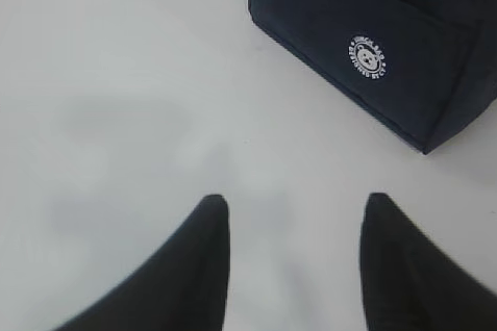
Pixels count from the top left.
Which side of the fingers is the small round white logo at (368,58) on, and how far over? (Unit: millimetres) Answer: 56 to the right
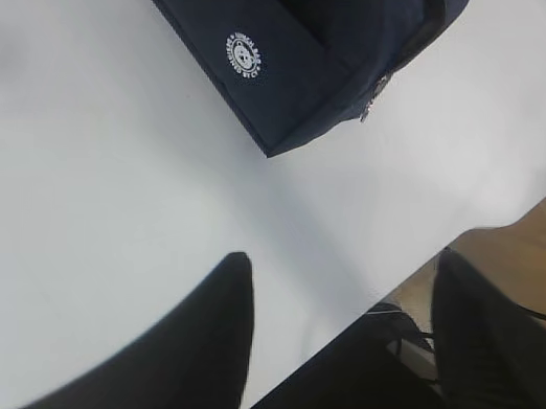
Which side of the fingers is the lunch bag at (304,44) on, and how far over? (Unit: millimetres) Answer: 26 to the left
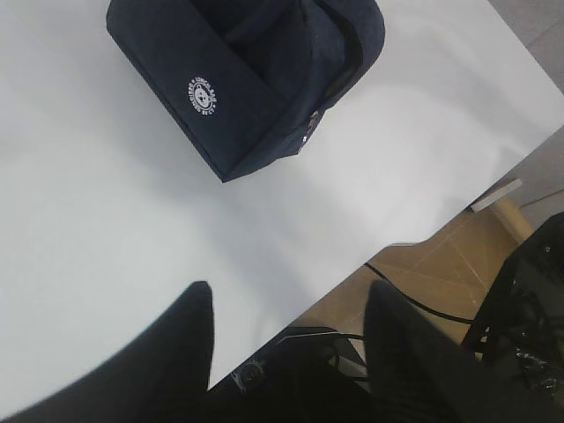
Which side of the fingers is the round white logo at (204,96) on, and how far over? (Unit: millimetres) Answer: 82 to the left
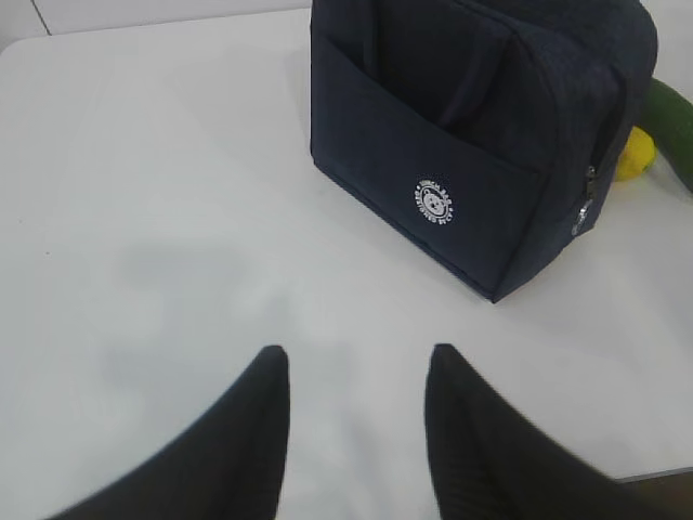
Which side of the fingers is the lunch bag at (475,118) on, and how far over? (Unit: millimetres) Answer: 70 to the right
